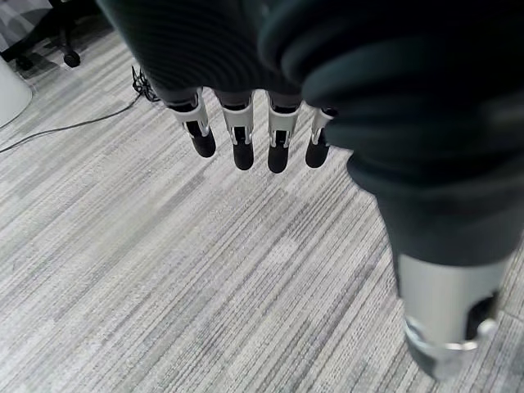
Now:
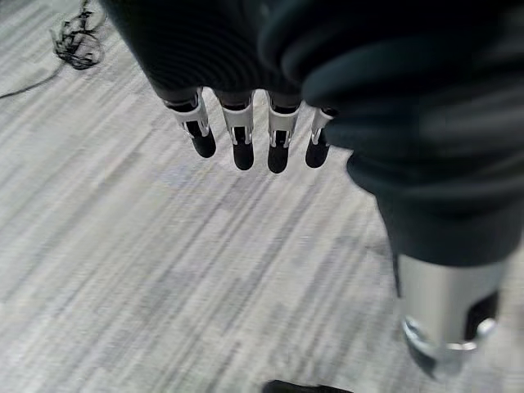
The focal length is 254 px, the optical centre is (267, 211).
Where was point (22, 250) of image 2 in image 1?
[81, 267]
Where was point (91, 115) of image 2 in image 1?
[160, 140]
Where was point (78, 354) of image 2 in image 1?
[122, 391]
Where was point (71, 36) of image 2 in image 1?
hidden
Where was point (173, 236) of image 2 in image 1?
[233, 263]
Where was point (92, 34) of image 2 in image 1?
hidden
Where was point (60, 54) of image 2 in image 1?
[138, 87]
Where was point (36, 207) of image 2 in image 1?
[100, 225]
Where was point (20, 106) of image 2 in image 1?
[97, 132]
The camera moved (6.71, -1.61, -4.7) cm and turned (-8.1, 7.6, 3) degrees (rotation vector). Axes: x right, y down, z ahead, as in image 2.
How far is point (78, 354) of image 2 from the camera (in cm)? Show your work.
In image 1: (122, 391)
Lens distortion: small
Corrected for the turn = (122, 391) rotated by (8.1, -7.6, -3) degrees = (98, 362)
Parallax in x = 98 - 78 = 20 px
Pixels from centre = 98 - 267 = -169 px
Depth = (focal length × move right - pixels from centre × move ahead) / parallax = (254 × 6.71 - (-169) × (-4.7)) / 20 = (1704.34 - 794.3) / 20 = 910.04 / 20 = 45.5 cm
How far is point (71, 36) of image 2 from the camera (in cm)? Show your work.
In image 1: hidden, so can't triangulate
Estimated depth ≈ 74.8 cm
